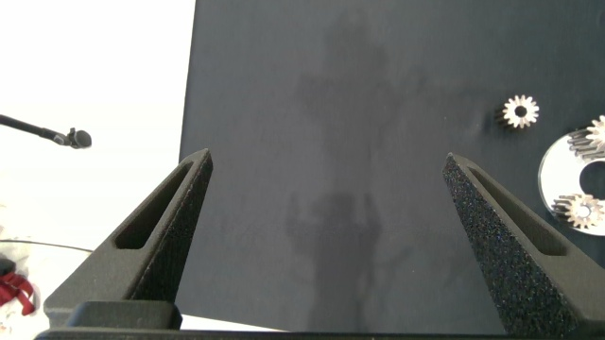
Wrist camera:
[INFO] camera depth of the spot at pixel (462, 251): 41.4 centimeters
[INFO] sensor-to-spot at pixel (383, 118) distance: 43.5 centimeters
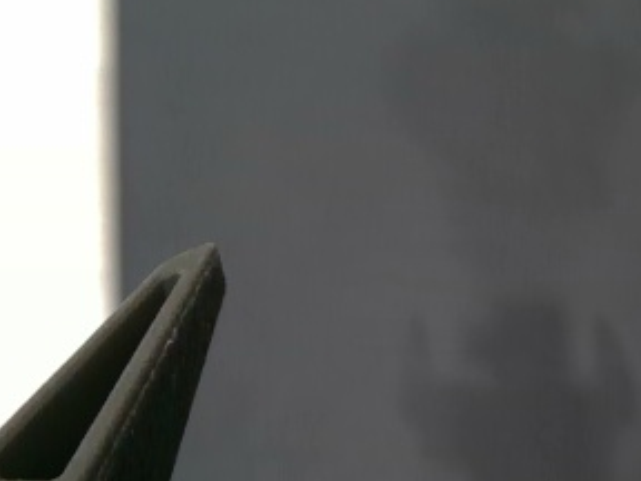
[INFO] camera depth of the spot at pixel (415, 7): 42.9 centimeters
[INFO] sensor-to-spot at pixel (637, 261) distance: 38.5 centimeters
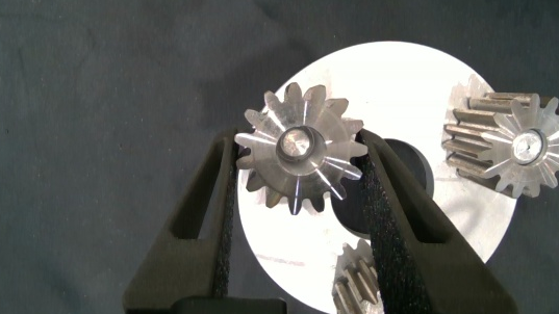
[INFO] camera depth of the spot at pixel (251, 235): 16.7 centimeters
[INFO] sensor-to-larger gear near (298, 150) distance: 11.0 centimeters
